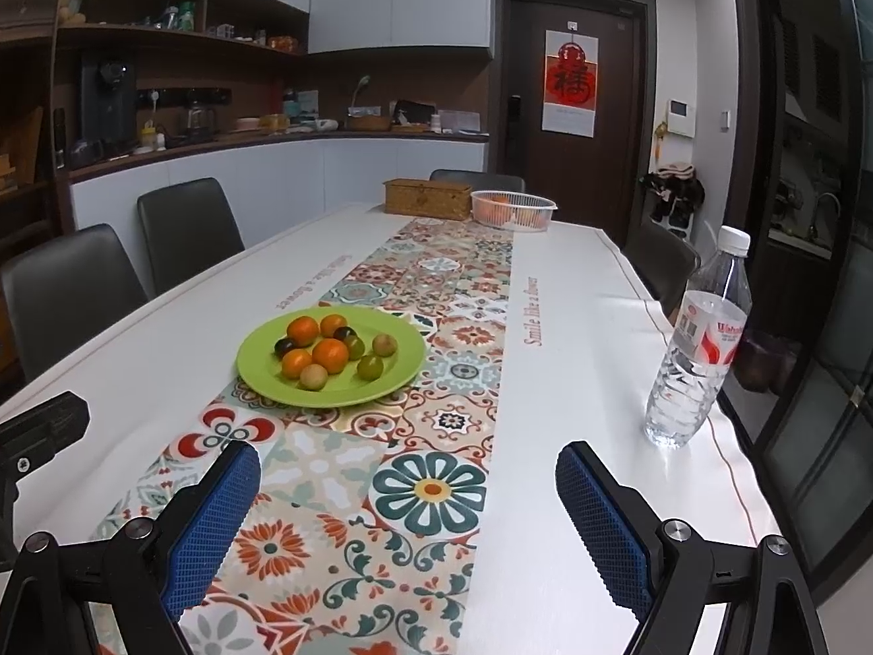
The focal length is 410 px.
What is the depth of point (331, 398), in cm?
39.2
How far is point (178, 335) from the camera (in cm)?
52.2
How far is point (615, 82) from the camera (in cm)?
194.6
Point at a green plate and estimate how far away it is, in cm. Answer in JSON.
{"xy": [257, 363], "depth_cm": 44.6}
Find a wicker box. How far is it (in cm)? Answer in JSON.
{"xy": [436, 199], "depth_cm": 117.1}
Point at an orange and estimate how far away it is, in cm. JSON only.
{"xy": [330, 353], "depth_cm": 43.4}
